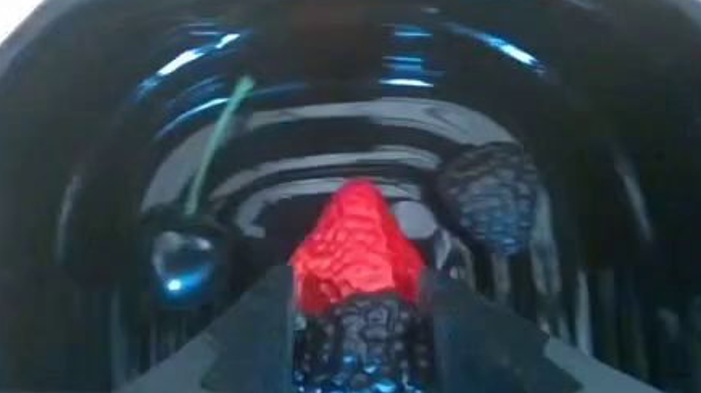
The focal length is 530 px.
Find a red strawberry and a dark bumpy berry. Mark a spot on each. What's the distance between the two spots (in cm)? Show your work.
Red strawberry: pixel (356, 258), depth ≈ 10.7 cm
Dark bumpy berry: pixel (489, 182), depth ≈ 12.2 cm
Gap across the image ≈ 3.6 cm
Depth gap = 12.2 − 10.7 = 1.5 cm
Straight-line distance = √(gap across the image² + depth gap²) = √(3.6² + 1.5²) = 3.9 cm
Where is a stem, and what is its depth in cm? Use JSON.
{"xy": [245, 82], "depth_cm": 11.9}
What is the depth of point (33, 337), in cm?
10.5
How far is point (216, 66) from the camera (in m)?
0.115
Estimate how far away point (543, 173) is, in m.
0.127
